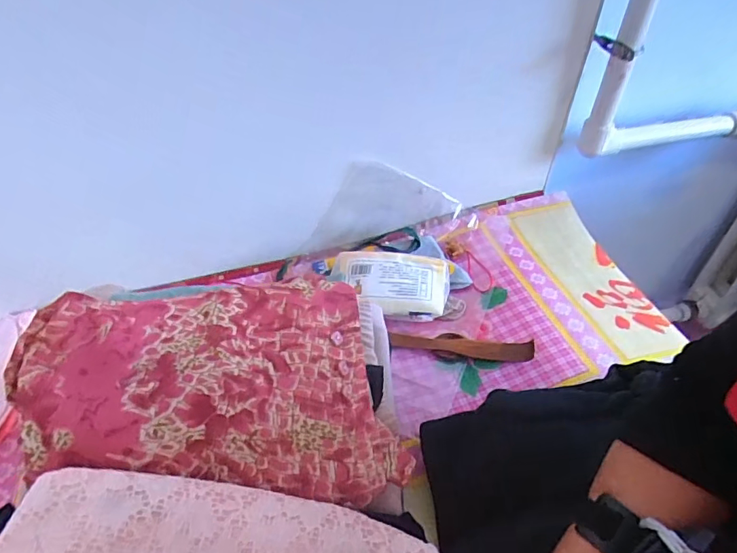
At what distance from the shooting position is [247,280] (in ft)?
2.35

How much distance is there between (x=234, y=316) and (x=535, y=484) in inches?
12.16

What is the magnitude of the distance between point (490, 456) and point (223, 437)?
0.25 meters

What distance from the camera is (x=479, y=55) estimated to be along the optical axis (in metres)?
0.56

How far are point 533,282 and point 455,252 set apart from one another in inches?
4.59

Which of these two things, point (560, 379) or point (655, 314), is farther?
point (655, 314)

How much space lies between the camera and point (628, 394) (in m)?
0.46

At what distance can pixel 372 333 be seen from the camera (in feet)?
1.57

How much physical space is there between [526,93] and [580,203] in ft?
1.06

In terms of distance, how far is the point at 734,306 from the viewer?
113.0 centimetres

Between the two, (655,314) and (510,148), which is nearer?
(655,314)

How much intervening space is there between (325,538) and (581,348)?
0.41 meters

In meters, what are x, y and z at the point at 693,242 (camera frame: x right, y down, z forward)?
(0.694, -0.072, 1.072)

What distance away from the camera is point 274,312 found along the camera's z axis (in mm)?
435

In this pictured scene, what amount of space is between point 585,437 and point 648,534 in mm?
114

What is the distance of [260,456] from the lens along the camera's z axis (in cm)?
36.6

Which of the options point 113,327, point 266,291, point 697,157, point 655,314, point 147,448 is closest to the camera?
point 147,448

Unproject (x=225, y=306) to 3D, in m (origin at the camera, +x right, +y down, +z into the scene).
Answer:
(-0.126, 0.027, 0.439)

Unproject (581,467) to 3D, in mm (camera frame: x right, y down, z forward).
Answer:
(190, 170, 447)

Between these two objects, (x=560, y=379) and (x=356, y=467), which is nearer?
(x=356, y=467)

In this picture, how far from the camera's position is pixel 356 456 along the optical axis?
0.36 metres

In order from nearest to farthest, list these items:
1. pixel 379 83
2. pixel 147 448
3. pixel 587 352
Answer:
1. pixel 147 448
2. pixel 379 83
3. pixel 587 352

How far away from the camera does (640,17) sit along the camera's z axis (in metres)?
0.61
